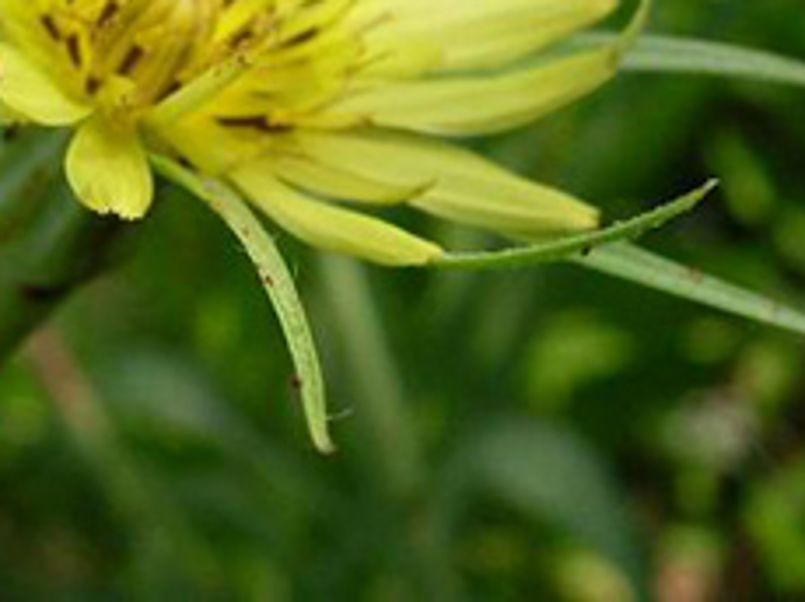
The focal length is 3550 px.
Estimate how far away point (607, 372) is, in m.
0.26
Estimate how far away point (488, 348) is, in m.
0.23
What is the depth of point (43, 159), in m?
0.17
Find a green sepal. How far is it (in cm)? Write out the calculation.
Position in the image: (271, 285)
Opposite edges: (162, 155), (334, 453)
Size in the image = sqrt((334 - 162)^2 + (453 - 155)^2) = 344 px
Physical size: about 1.4 cm
Depth = focal length * physical size / size in the image = 3550 * 1.4 / 344 = 14.4 cm
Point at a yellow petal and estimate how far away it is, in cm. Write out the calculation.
Position in the image: (456, 183)
Opposite edges: (306, 138), (596, 225)
Size in the image = sqrt((596 - 306)^2 + (225 - 138)^2) = 303 px
Physical size: about 1.4 cm
Depth = focal length * physical size / size in the image = 3550 * 1.4 / 303 = 16.4 cm
